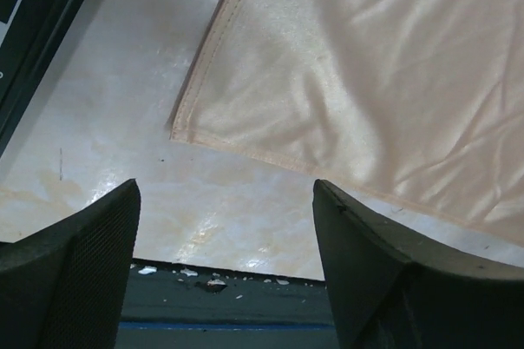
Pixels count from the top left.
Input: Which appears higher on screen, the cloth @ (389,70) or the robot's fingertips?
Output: the cloth @ (389,70)
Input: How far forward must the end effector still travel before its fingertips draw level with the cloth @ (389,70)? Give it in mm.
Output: 81 millimeters
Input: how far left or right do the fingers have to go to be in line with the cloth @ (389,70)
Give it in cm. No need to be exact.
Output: 9 centimeters to the right
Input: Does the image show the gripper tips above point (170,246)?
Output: yes
